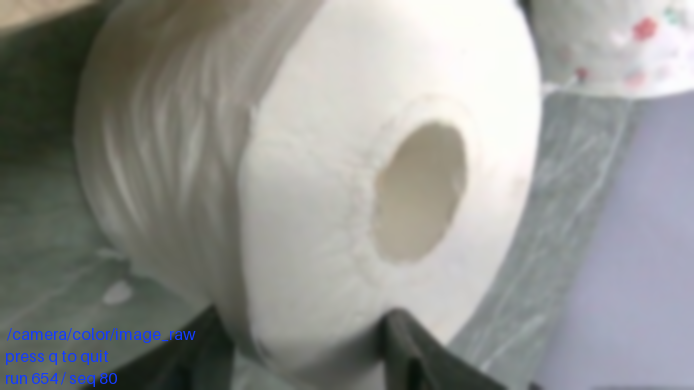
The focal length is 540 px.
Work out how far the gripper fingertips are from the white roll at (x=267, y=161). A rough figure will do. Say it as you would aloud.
six centimetres
